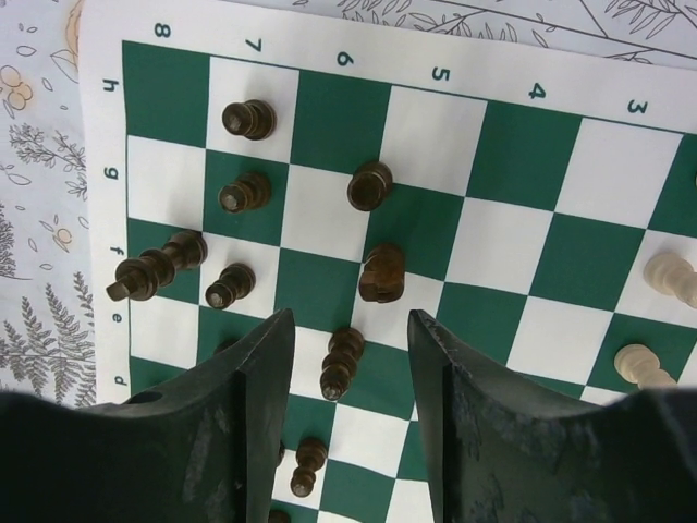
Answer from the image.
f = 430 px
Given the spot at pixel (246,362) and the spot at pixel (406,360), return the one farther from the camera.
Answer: the spot at pixel (406,360)
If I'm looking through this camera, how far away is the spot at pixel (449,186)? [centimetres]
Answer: 17.4 cm
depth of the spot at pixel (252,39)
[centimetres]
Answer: 16.7 cm
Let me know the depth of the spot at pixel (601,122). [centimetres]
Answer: 16.0 cm
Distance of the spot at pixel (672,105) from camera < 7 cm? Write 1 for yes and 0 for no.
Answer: 0
